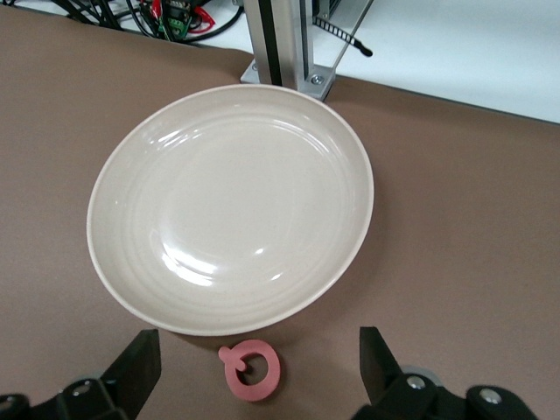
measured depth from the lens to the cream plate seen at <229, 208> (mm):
252
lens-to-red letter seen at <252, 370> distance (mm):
200
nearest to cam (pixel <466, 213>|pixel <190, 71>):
pixel <466, 213>
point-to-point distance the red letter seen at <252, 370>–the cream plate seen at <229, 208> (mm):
112
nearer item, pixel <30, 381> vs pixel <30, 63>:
pixel <30, 381>
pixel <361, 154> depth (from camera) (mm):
233
